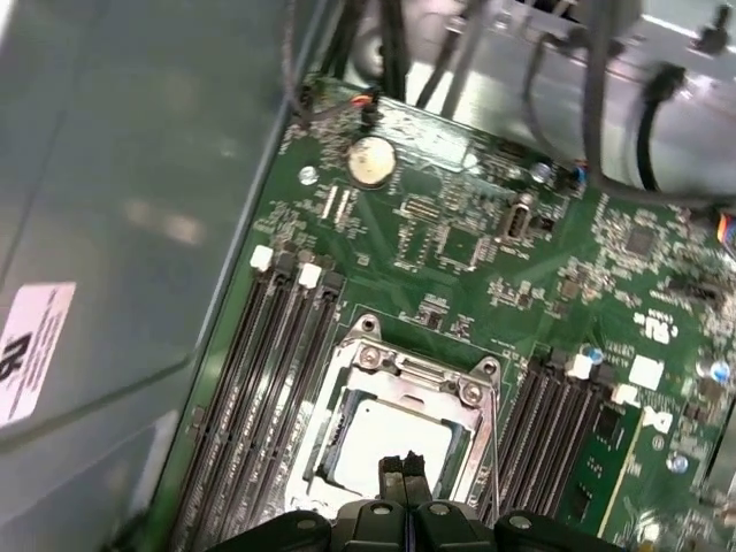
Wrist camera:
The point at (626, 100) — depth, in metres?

Its depth is about 0.210 m.

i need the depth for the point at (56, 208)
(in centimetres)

It's about 8.3 cm away.

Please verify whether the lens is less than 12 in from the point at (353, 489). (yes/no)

Yes.

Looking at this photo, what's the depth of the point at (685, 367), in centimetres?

Looks like 19.9 cm.

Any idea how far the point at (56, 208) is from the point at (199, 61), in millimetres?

~55 mm

